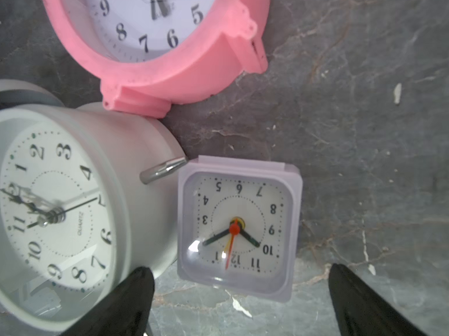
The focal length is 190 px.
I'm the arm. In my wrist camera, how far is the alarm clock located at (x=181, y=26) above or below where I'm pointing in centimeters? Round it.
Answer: up: 10
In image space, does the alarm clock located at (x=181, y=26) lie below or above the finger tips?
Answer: above
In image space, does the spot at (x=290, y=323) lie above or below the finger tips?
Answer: below
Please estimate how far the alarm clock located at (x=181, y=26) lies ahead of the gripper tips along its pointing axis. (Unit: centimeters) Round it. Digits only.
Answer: 5
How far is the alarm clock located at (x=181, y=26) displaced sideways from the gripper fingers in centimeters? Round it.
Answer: left: 3
